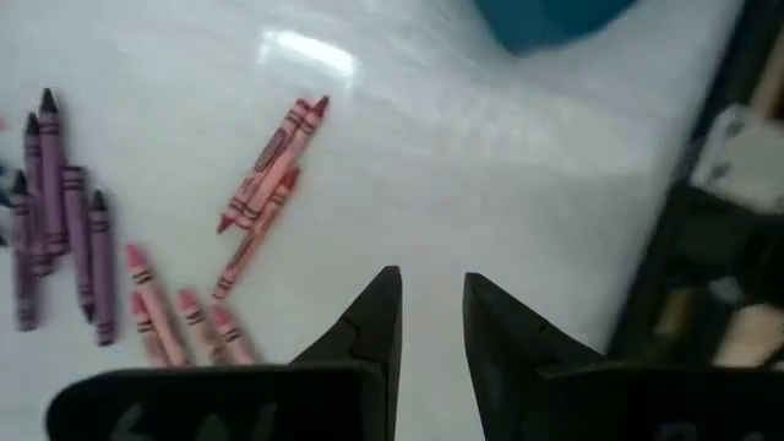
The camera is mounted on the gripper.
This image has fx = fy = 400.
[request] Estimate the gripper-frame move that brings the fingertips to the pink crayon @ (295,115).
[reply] Left 68 mm / up 33 mm / forward 142 mm
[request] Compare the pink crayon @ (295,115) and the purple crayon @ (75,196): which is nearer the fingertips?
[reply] The pink crayon
